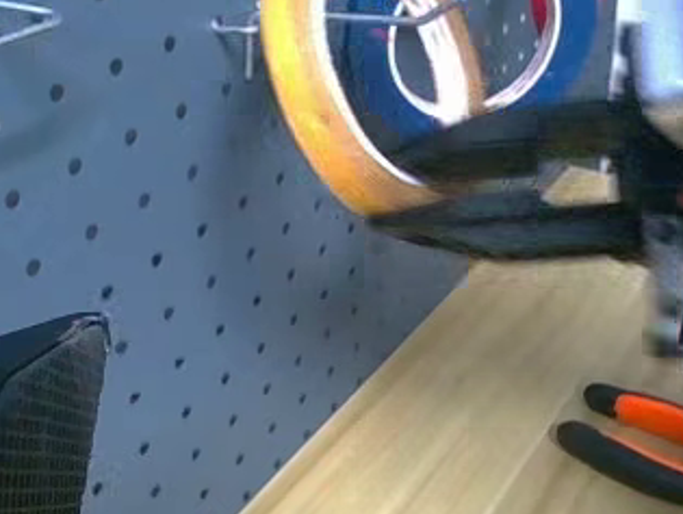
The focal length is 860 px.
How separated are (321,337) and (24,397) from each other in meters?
0.32

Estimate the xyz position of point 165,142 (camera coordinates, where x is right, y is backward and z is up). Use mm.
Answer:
(-58, -281, 38)

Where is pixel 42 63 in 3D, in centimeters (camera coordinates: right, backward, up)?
(-8.3, -23.4, 5.3)

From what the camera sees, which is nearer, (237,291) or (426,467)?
(237,291)

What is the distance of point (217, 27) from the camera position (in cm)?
28.4

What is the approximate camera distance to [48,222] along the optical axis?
0.25 m

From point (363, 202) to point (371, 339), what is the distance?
0.605 feet

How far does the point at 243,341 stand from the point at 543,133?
15.1cm

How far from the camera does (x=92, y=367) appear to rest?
3.88 inches

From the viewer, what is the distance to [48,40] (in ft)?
0.77

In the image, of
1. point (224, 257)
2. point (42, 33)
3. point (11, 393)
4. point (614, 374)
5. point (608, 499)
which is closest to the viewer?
point (11, 393)

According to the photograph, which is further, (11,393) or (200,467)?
(200,467)

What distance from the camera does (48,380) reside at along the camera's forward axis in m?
0.08

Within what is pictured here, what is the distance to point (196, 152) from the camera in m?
0.29

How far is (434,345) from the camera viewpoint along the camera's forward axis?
469 millimetres

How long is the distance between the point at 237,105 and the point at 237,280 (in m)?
0.07

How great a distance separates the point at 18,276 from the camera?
0.25 meters

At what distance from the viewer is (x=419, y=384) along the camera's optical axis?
44.4 cm

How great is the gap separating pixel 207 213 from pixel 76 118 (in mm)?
69

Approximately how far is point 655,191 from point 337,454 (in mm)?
220

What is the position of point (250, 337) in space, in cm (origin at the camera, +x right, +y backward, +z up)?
(-3.7, -35.0, -3.3)

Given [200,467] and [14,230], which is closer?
[14,230]

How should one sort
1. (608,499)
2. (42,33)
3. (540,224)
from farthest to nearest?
1. (608,499)
2. (540,224)
3. (42,33)
